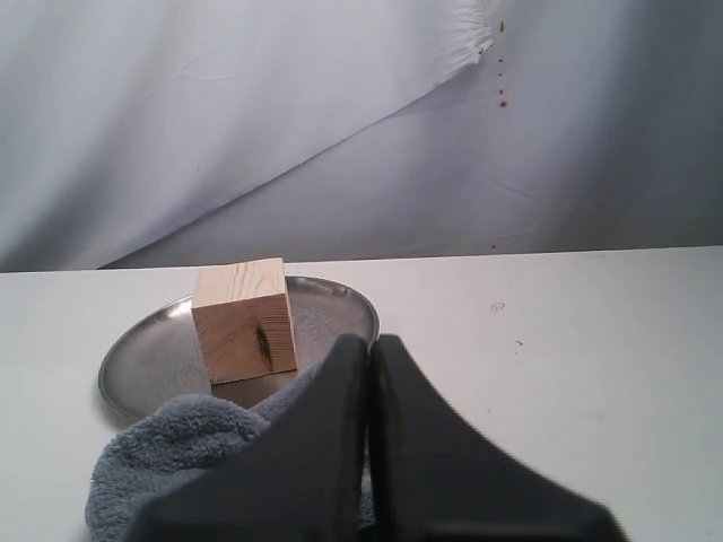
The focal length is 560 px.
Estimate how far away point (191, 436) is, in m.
0.286
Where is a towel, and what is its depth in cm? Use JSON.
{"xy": [171, 453], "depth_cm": 28.0}
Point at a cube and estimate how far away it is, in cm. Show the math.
Position in the image: (243, 320)
Endpoints: (234, 264), (251, 377)
Apparent span = √((251 − 234)² + (377 − 264)²) = 114 px
Real span ≈ 10.8 cm
Distance from the camera = focal length × real span ÷ apparent span = 560 × 10.8 ÷ 114 = 53.1 cm
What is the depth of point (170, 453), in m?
0.280
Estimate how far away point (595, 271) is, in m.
0.640
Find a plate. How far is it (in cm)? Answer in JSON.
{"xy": [141, 356], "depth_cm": 55.5}
